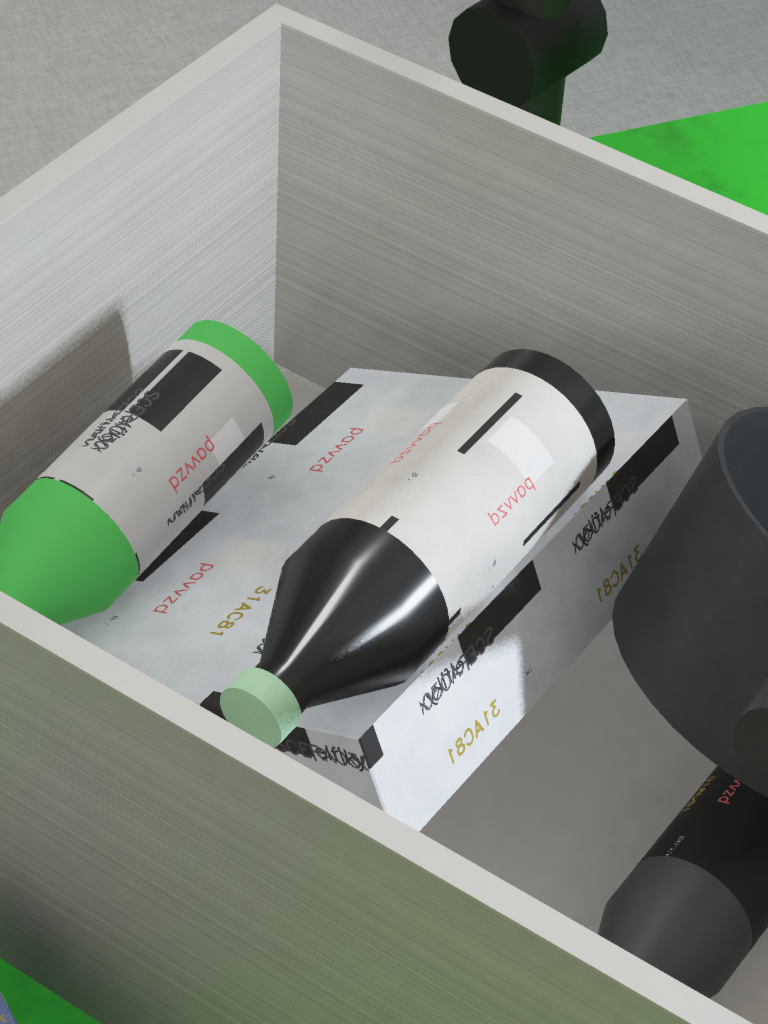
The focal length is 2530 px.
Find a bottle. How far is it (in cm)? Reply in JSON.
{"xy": [425, 540], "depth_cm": 101.1}
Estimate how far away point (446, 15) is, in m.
2.978
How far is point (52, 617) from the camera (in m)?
1.122
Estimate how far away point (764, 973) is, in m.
1.100
